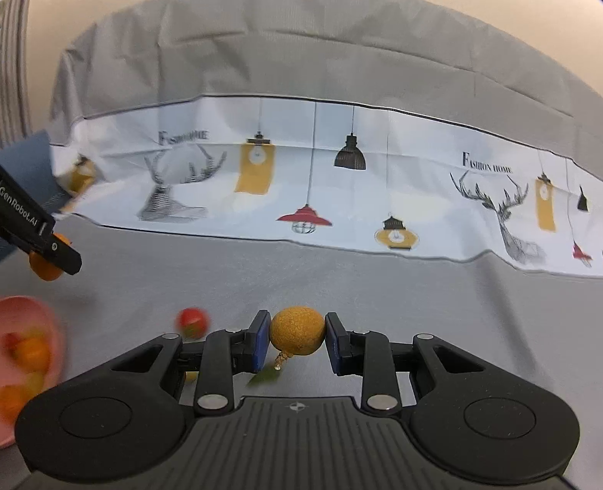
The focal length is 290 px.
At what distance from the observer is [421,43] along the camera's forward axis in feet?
1.408

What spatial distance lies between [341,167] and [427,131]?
188mm

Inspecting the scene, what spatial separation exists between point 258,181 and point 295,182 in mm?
65

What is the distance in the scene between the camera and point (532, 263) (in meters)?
0.372

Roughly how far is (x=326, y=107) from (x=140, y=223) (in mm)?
372

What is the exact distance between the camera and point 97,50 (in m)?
0.394

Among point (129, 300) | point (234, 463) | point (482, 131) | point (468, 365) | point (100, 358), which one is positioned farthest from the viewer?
point (482, 131)

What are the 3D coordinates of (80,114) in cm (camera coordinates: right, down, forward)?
(-45.0, -27.0, 41.4)

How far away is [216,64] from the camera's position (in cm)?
43.2

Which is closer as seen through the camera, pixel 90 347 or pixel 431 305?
pixel 90 347

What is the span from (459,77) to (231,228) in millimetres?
530

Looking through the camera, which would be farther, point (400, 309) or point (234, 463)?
point (400, 309)

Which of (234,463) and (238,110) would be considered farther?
(238,110)

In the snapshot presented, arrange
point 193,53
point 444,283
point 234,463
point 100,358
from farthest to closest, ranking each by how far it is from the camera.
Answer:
point 193,53 > point 444,283 > point 100,358 > point 234,463

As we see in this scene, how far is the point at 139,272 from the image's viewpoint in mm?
315

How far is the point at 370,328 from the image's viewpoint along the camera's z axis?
26.7 centimetres

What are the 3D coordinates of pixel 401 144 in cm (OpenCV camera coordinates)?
(18.5, -18.7, 48.8)

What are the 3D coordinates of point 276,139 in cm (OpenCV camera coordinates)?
(-4.4, -18.8, 48.8)

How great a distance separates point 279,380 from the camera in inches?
8.53

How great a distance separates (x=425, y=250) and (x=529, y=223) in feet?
0.959

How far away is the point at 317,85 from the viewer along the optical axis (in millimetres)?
458

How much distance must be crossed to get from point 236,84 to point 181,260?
0.323 metres

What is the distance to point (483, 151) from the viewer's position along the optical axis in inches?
19.09
